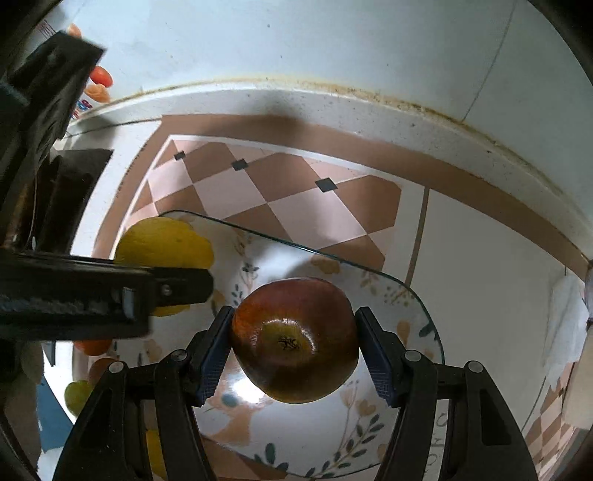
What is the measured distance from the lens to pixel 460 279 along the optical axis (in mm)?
143

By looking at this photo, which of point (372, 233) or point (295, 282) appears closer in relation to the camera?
point (295, 282)

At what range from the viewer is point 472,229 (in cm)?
15.0

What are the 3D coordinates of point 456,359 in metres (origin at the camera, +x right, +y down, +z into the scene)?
(0.125, 0.083, 0.129)

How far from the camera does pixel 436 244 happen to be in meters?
0.153

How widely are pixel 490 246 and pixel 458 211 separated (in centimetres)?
4.4

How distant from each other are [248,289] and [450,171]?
0.654 feet

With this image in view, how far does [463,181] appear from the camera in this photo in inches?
6.25

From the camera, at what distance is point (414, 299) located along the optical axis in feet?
0.397

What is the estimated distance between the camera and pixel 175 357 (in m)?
0.073

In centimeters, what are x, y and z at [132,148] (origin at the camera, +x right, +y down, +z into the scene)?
(-23.0, -14.5, 23.8)

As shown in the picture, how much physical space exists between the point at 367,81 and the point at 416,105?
0.044m

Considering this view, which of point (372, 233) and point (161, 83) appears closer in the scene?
point (372, 233)

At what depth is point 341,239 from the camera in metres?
0.165

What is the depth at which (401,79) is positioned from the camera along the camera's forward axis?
119mm

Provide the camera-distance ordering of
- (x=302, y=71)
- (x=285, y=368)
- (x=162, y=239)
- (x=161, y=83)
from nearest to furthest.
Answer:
(x=285, y=368) → (x=162, y=239) → (x=302, y=71) → (x=161, y=83)

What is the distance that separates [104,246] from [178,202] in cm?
12.4

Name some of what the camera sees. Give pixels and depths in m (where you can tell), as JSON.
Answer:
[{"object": "dark red apple", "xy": [294, 338], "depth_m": 0.088}, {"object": "lemon", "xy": [163, 241], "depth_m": 0.113}, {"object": "wall", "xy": [297, 37]}, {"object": "white cloth", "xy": [563, 318]}]
